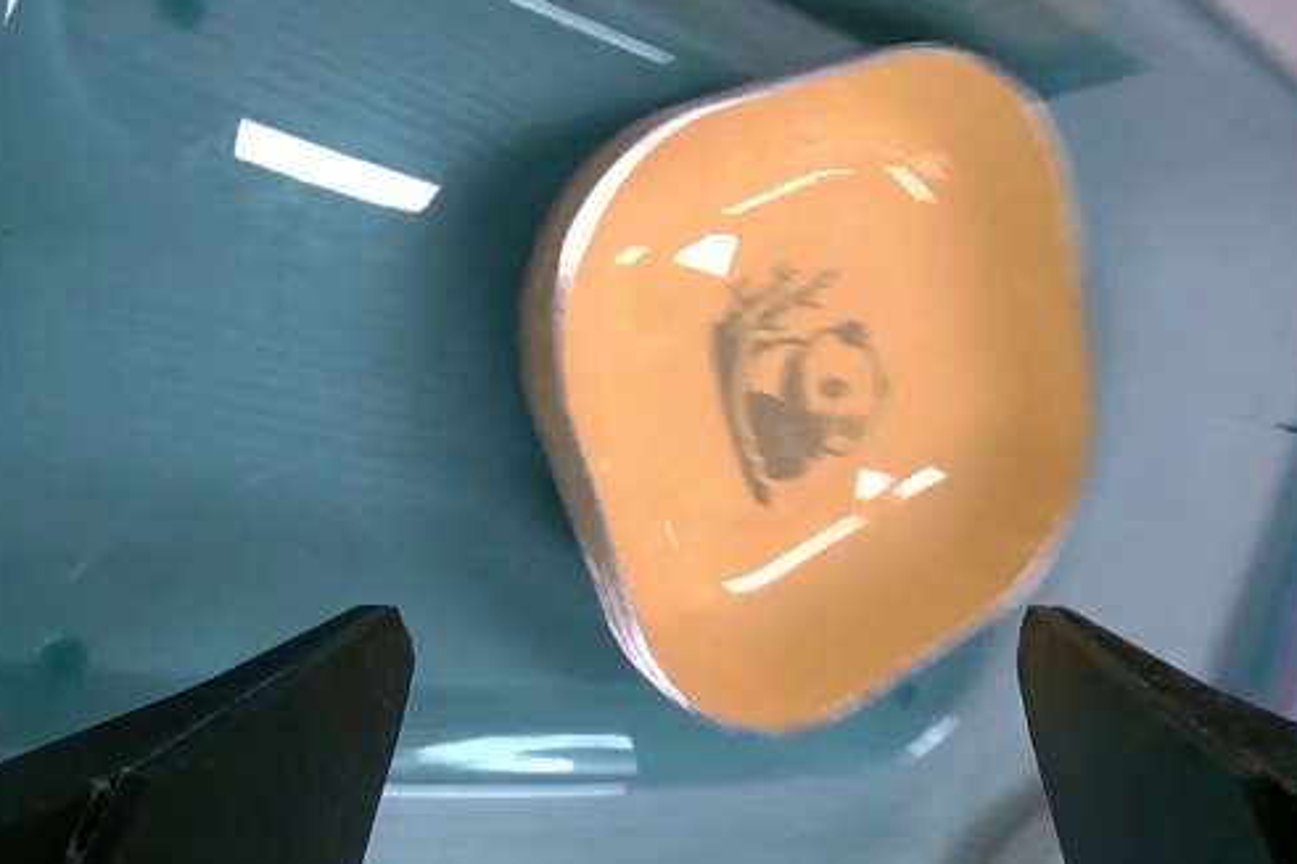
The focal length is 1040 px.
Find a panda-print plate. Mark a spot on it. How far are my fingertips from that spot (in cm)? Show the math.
Where the fingertips would meet: at (709, 627), depth ≈ 14.9 cm
Panda-print plate: at (809, 368), depth ≈ 26.7 cm
Forward = object depth - fingertip depth = 26.7 - 14.9 = 11.8 cm
Right of the fingertips ≈ 2.1 cm
Down from the fingertips ≈ -5.4 cm
Distance = sqrt(forward^2 + right^2 + down^2) = sqrt(11.8^2 + 2.1^2 + (-5.4)^2) = 13.1 cm
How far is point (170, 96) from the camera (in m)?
0.190
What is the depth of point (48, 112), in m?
0.181
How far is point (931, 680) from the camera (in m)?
0.347
